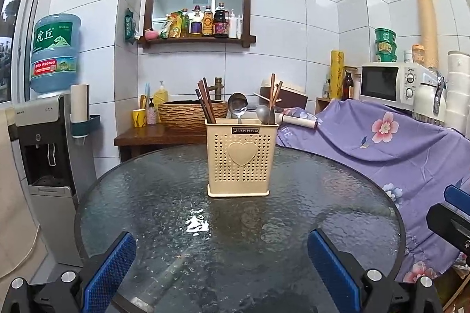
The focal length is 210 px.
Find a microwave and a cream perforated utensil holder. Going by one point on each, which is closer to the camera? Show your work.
Microwave: at (388, 84), depth ≈ 81.2 cm
Cream perforated utensil holder: at (240, 151), depth ≈ 41.5 cm
Depths: 41.5 < 81.2
Closer: cream perforated utensil holder
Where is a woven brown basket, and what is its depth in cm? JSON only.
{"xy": [175, 114], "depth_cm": 100.3}
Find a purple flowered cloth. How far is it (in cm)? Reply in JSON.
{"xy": [395, 163], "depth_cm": 66.3}
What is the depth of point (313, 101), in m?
1.453
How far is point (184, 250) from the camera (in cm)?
30.0
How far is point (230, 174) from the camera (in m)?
0.434
